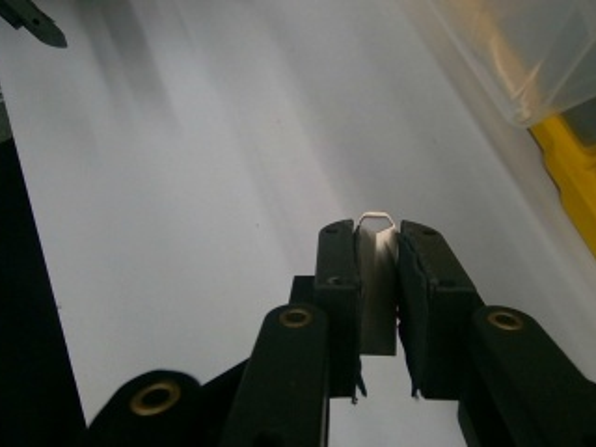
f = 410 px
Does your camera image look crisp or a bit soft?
A bit soft and grainy

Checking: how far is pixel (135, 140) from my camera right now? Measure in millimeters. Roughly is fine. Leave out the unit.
291

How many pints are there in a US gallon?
Eight pints

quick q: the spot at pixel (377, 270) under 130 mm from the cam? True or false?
True.

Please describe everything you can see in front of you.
My black gripper fingers are holding a small, flat, light-coloured piece with a thin loop at its top, above a plain white surface. Part of a clear plastic container and something yellow are at the upper right. There is a dark area along the left edge and the tip of a dark, pointed object in the upper left corner.

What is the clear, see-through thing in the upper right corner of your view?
A clear plastic container

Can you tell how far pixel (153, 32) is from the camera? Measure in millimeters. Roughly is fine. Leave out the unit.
317

